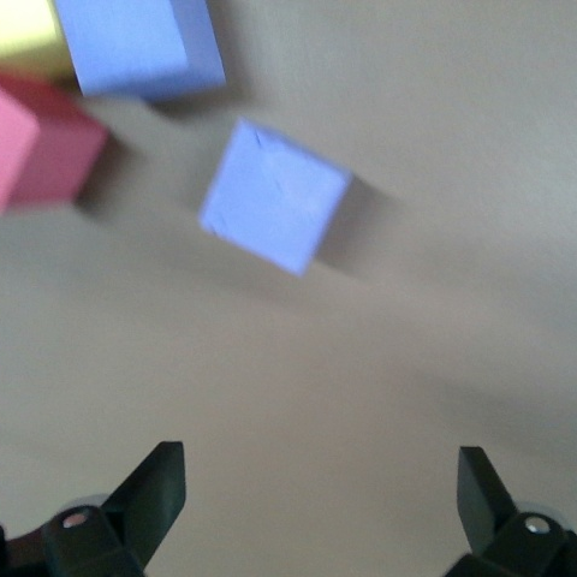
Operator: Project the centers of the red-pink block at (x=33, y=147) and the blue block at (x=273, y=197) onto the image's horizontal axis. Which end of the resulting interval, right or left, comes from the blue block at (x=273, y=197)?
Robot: Right
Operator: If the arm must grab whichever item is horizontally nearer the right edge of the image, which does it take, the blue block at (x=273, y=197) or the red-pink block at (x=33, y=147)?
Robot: The blue block
